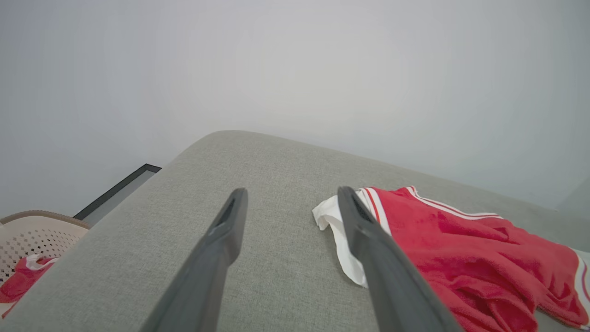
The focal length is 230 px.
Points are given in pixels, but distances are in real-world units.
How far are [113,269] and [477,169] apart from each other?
81.4 cm

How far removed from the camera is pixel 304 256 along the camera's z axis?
0.848ft

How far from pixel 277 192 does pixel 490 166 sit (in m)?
0.636

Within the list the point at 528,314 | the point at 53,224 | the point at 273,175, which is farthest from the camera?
the point at 53,224

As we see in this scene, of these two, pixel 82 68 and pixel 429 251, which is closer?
pixel 429 251

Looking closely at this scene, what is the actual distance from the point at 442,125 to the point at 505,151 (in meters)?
0.197

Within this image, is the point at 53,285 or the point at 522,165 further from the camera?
the point at 522,165

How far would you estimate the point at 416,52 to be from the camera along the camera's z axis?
0.504 m

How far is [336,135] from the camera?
635mm

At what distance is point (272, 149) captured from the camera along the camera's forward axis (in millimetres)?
453

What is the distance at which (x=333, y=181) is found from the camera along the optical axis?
382 mm

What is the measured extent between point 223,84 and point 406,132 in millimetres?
508

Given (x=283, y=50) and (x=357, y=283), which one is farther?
(x=283, y=50)

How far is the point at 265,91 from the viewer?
60.6 cm

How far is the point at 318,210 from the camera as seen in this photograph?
0.304m

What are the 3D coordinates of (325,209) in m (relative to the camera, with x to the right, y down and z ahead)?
(0.041, 0.063, 0.292)

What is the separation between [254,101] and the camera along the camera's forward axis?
24.60 inches

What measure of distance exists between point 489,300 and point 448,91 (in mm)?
481

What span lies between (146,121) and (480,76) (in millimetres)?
948

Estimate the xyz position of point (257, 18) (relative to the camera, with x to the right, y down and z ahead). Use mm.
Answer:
(-83, -326, 518)

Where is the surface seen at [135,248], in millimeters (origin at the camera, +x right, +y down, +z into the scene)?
(-173, 98, 245)

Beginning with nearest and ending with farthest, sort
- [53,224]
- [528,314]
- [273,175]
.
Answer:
[528,314], [273,175], [53,224]

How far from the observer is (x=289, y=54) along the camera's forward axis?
1.798 feet
